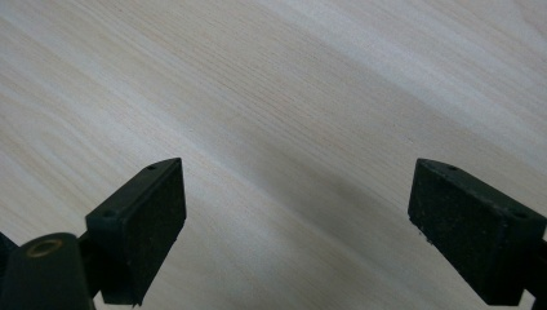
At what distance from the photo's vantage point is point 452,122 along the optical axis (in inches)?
5.11

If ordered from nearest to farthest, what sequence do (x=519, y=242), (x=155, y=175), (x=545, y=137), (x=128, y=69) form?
(x=519, y=242) < (x=155, y=175) < (x=545, y=137) < (x=128, y=69)

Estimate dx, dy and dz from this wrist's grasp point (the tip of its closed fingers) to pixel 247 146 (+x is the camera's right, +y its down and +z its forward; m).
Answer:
(-0.022, -0.011, 0.032)

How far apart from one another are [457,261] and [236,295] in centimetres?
10.9

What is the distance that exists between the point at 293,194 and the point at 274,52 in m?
0.072

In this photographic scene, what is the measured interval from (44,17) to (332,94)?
17.0 centimetres

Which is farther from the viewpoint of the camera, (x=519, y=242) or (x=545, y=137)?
(x=545, y=137)

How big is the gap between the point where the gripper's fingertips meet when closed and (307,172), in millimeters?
29

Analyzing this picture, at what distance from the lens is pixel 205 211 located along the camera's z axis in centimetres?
14.9

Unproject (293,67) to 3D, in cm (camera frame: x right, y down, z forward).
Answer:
(1.0, -4.3, 14.0)

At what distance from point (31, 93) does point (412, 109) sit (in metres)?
0.210

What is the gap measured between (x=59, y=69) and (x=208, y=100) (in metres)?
0.092

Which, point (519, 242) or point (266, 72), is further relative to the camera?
point (266, 72)

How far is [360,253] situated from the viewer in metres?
0.137

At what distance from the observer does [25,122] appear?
0.539 feet

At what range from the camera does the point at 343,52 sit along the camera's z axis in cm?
13.6

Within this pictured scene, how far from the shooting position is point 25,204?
16.6cm

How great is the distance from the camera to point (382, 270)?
0.446ft

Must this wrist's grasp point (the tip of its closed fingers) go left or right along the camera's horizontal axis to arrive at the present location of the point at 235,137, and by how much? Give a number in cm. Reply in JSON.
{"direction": "left", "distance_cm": 2.8}

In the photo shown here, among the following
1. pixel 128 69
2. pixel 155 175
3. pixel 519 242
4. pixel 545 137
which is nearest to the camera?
pixel 519 242

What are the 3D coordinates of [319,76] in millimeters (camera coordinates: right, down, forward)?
(23, -38, 138)

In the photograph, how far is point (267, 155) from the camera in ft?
0.470

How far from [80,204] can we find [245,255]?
0.329 ft

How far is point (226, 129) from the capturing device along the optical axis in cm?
14.6

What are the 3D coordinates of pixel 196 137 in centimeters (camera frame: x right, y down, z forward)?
(-4.0, -0.9, 14.9)

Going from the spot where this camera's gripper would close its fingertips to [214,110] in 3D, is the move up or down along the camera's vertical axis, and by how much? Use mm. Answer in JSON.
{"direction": "up", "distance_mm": 30}
